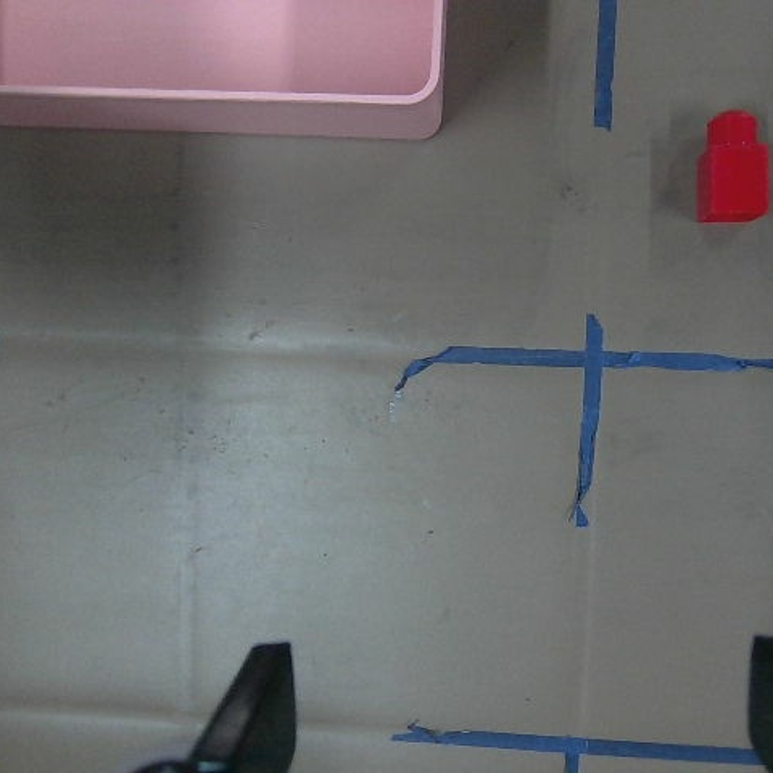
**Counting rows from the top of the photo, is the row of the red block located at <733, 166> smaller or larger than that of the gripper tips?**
Smaller.

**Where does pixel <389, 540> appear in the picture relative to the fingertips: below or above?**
Above.

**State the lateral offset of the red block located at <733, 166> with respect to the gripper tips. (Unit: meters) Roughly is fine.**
Right by 0.13 meters.

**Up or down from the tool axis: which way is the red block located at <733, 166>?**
Up.

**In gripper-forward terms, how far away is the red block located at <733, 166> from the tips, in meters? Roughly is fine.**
0.26 meters.

